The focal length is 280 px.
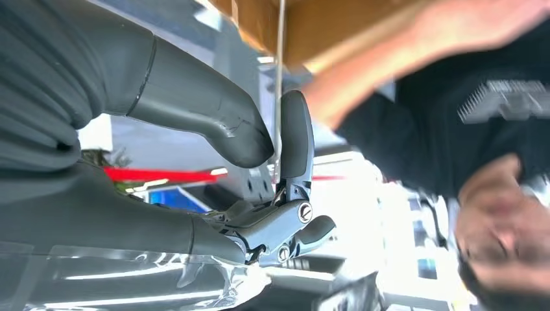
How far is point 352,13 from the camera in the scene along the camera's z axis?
0.203 m

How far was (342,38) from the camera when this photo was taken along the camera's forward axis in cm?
20.6

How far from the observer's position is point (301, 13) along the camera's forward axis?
0.233 m
